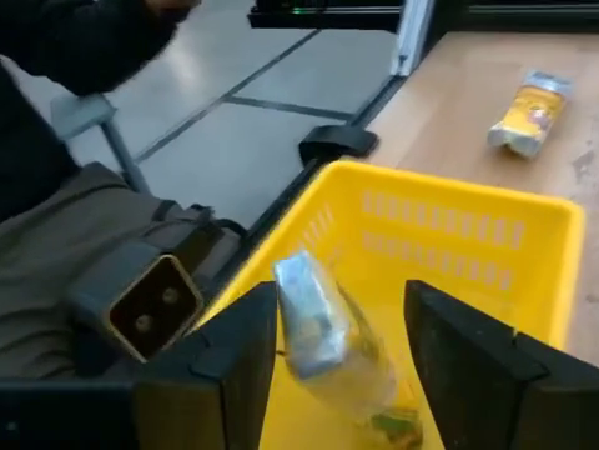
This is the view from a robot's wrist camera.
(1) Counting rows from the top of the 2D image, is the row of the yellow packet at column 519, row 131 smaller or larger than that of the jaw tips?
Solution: smaller
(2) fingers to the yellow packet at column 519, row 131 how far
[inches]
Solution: 8 inches
